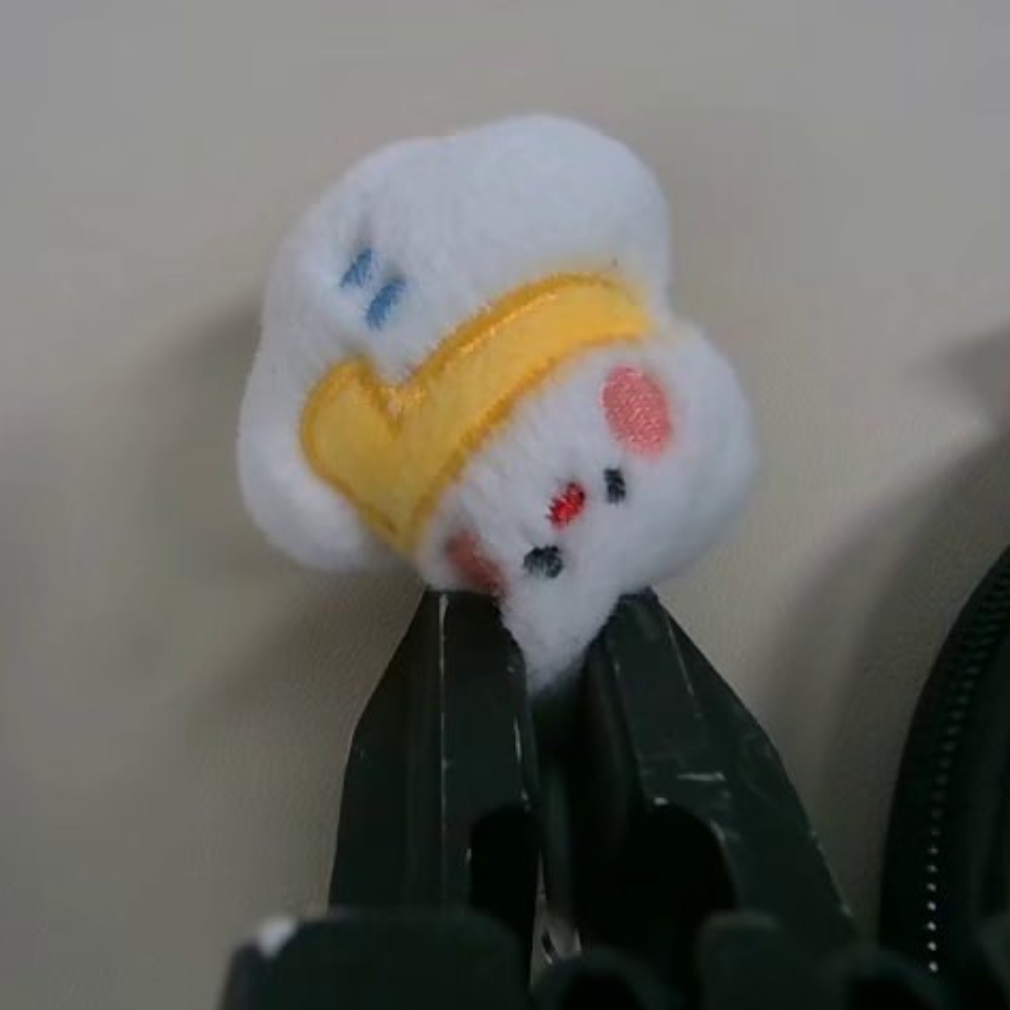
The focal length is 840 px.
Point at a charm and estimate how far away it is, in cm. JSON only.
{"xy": [489, 382], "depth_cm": 7.4}
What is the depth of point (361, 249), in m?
0.083
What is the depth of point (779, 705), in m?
0.099
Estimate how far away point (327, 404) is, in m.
0.083
